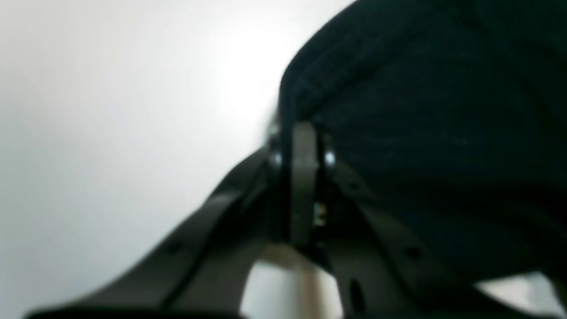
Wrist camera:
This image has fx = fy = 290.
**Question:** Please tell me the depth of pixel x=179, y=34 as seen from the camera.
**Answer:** About 11.6 cm

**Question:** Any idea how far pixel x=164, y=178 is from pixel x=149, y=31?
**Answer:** About 5.9 cm

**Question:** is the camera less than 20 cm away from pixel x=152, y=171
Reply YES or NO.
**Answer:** YES

